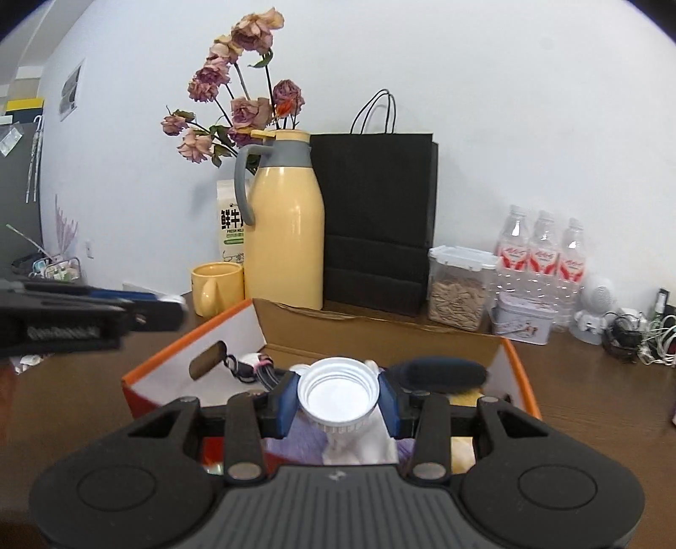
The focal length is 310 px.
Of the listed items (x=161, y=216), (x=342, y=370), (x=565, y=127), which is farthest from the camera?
(x=161, y=216)

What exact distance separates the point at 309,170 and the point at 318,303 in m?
0.23

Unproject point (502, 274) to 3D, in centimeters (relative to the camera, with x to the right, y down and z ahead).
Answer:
(30.7, -5.7, 52.7)

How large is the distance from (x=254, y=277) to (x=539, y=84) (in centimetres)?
67.6

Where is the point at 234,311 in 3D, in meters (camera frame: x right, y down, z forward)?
(-0.125, 0.007, 0.368)

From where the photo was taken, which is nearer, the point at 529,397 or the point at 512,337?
the point at 529,397

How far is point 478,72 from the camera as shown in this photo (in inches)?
17.95

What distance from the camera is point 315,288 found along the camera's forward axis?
0.53 meters

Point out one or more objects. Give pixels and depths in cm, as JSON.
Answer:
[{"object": "dark navy roll", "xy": [439, 371], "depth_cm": 23.6}, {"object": "white ribbed cap", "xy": [338, 390], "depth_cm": 13.0}]

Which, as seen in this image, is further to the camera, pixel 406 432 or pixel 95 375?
pixel 95 375

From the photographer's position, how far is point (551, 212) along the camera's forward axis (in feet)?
1.62

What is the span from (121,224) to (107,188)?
21.3cm

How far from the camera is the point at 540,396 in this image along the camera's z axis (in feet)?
1.08

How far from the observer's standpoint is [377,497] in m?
0.05

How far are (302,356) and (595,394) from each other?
425 mm

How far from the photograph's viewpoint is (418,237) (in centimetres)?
51.7

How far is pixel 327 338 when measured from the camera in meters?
0.39

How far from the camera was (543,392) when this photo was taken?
335 mm
